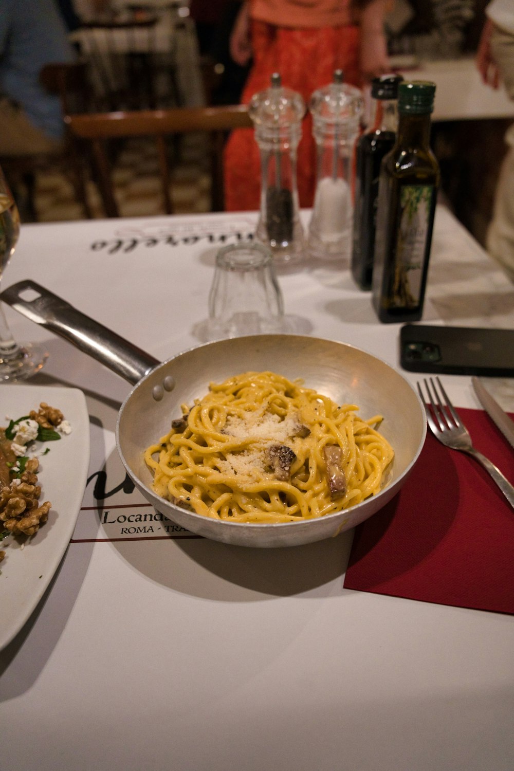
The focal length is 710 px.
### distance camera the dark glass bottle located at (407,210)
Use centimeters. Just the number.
66

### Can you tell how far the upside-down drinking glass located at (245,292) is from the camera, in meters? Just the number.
0.70

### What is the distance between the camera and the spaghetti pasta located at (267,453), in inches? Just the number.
20

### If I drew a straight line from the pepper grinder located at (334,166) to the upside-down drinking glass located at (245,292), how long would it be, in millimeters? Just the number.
228

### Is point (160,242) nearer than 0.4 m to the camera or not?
No.

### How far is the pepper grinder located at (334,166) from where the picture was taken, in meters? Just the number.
0.82

